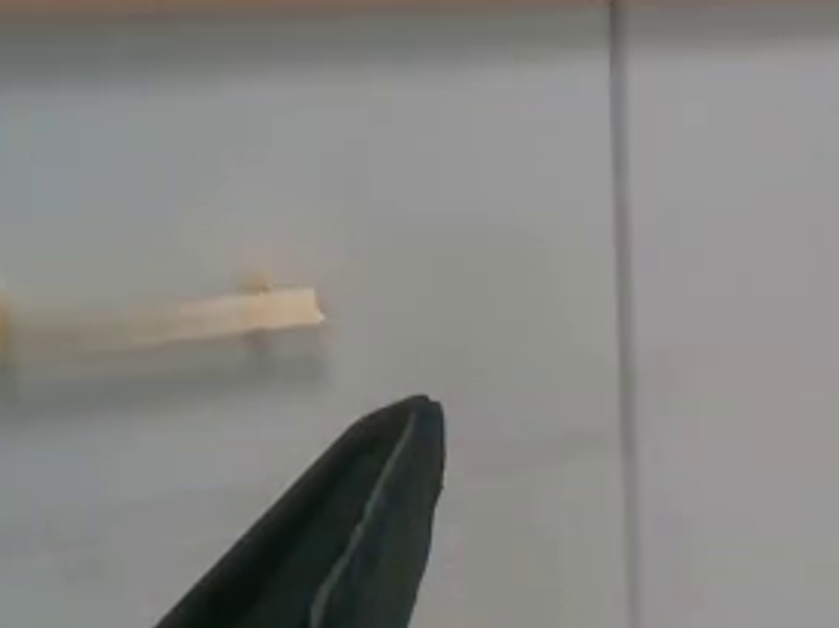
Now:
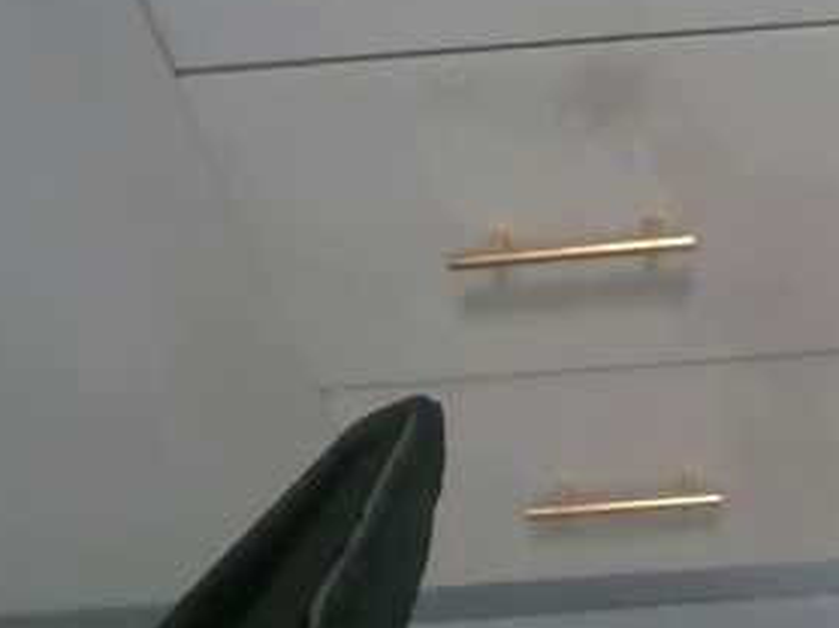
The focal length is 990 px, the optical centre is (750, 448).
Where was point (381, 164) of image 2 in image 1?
out of view
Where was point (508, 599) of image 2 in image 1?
out of view
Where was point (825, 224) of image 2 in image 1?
[558, 609]
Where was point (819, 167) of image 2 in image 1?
[546, 561]
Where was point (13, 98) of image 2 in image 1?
out of view
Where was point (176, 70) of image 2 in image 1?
out of view
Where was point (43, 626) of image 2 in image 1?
out of view
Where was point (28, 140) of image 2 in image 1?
out of view
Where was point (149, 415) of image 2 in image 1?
out of view
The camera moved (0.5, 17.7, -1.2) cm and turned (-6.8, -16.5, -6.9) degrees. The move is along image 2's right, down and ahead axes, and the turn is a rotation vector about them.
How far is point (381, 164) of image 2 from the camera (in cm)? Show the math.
In image 1: out of view, so can't triangulate
Estimated depth ~ 63.0 cm
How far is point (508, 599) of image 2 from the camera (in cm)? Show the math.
In image 1: out of view, so can't triangulate
Estimated depth ~ 97.3 cm
